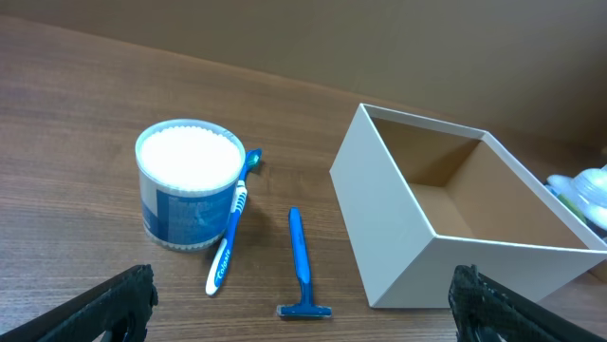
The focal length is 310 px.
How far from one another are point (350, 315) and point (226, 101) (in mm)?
344

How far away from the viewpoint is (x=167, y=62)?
19.82 inches

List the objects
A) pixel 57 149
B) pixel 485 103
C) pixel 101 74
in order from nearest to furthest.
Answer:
pixel 57 149, pixel 101 74, pixel 485 103

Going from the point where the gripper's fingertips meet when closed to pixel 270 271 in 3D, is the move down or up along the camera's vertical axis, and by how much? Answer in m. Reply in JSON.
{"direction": "down", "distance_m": 0.052}

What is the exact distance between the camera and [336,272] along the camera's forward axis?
0.284m

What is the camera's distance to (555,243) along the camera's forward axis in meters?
0.296

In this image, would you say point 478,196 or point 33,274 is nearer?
point 33,274

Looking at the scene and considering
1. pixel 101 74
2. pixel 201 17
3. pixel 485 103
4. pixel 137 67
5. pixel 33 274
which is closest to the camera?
pixel 33 274

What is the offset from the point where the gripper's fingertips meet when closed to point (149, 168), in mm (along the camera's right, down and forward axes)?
(-104, -36, 111)

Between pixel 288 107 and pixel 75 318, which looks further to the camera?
pixel 288 107

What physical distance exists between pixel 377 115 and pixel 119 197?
0.274 metres

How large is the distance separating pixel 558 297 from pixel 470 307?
369 mm

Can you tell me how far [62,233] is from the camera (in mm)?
237

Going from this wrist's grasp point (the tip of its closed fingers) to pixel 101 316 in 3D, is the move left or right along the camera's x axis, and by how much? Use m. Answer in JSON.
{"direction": "left", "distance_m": 0.047}

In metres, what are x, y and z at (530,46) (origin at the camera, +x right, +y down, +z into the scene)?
(0.462, -0.256, 0.622)

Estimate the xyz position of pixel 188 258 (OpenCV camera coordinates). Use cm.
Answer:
(-9.6, 7.1, 25.2)

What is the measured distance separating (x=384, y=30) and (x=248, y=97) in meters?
0.284

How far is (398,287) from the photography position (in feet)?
0.802

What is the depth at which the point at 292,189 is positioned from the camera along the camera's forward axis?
354mm

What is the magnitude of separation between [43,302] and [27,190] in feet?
0.360

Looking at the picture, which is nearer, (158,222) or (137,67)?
(158,222)

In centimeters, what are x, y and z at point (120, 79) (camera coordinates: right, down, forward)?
(-25.6, -12.8, 42.5)

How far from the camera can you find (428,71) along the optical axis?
629 mm

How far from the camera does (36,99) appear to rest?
0.345 meters

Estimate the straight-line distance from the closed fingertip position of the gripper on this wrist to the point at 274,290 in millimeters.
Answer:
172

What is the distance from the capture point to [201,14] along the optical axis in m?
0.507

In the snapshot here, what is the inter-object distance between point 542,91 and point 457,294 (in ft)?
2.692
